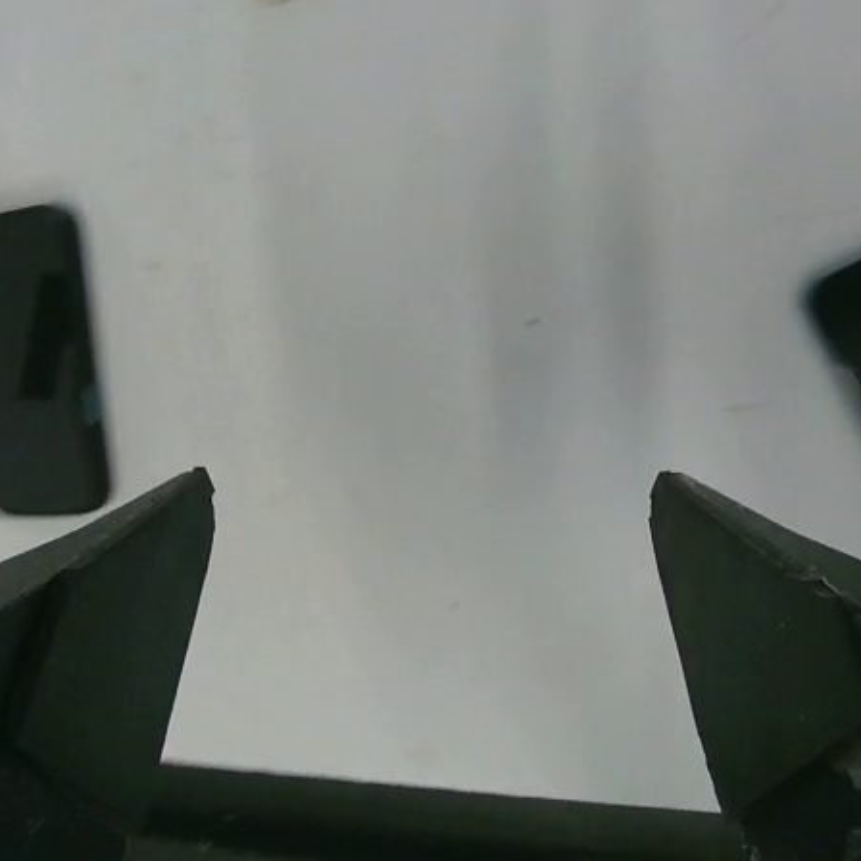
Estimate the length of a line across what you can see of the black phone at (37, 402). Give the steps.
True span ≈ 14.9 cm
Edge pixels: (14, 213), (51, 514)
Span in pixels = sqrt((51 - 14)^2 + (514 - 213)^2) = 303 px
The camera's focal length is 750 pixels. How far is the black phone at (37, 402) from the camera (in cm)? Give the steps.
Distance = focal length * true span / span in pixels = 750 * 14.9 / 303 = 36.9 cm
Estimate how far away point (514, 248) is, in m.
0.30
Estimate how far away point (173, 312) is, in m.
0.35
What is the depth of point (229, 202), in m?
0.34
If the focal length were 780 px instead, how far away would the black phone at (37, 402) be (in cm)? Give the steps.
Distance = focal length * true span / span in pixels = 780 * 14.9 / 303 = 38.4 cm
